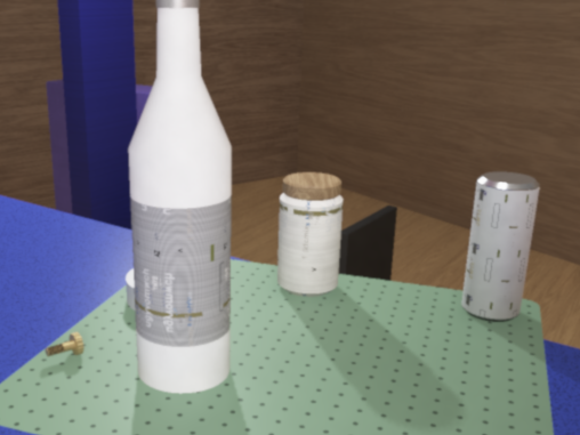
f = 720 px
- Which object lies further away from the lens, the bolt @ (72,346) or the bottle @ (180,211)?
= bolt
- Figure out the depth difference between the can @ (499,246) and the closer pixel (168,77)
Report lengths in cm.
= 17.4
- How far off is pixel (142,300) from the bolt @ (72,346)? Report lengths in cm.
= 10.0
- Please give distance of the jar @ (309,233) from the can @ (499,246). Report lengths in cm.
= 17.3
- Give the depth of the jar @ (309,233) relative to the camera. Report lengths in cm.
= 70.8
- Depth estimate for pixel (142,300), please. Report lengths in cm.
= 53.6
